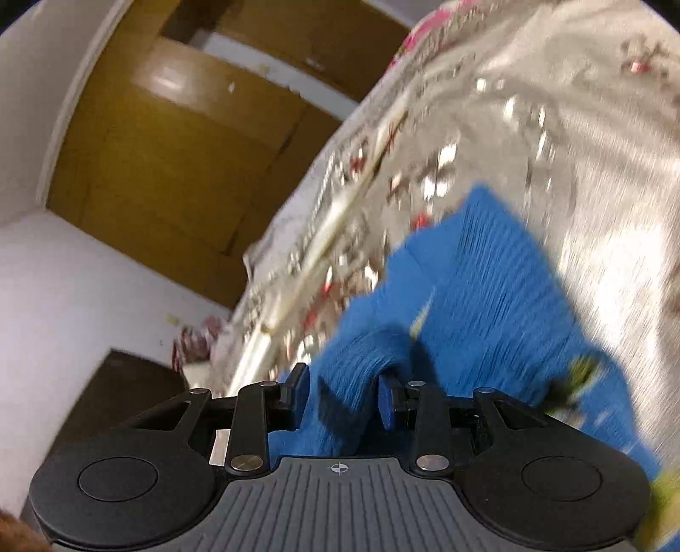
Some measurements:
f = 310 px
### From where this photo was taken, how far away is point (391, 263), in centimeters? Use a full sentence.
Point (391, 263) appears at a camera distance of 24.6 cm.

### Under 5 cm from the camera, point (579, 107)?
No

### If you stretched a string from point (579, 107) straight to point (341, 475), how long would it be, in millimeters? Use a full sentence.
The Euclidean distance from point (579, 107) to point (341, 475) measures 201 mm.

